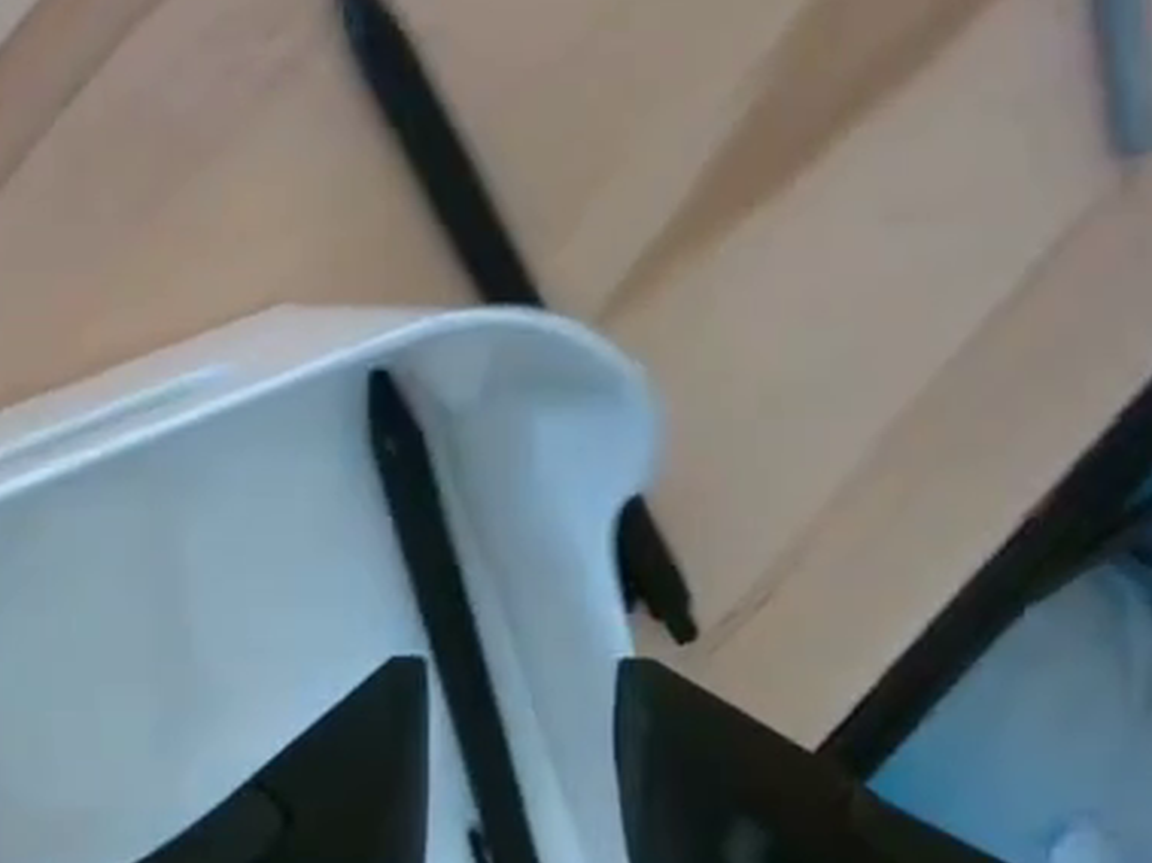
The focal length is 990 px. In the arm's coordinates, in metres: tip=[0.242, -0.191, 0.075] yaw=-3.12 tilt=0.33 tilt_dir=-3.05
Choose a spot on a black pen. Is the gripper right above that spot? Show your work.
Black pen: pixel (496, 843)
Spot straight below the gripper: (356, 503)
Offset right in the image ~ 0.027 m
Offset up in the image ~ -0.078 m
Image right, in the arm's axes = (cos(yaw), sin(yaw)) = (cos(-3.12), sin(-3.12)) = (-1.000, -0.022)
Image up, in the arm's axes = (-sin(yaw), cos(yaw)) = (0.022, -1.000)
Move = offset right * image right + offset up * image up = 0.027 * (-1.000, -0.022) + (-0.078) * (0.022, -1.000) = (-0.029, 0.077) m
New position = tip + move = (0.242, -0.191) + (-0.029, 0.077) = (0.213, -0.114) m
Distance to move = sqrt((-0.029)**2 + 0.077**2) = 0.082 m
Lined up (within 0.02 m)? 0.082 >= 0.02, so no
